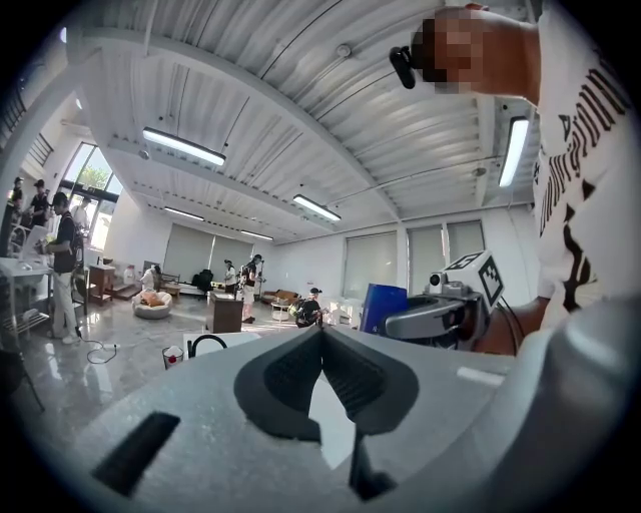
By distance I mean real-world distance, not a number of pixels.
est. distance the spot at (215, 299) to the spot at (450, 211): 4.66 m
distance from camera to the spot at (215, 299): 2.01 m
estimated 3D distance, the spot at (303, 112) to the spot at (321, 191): 1.68 m
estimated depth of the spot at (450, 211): 2.56 m
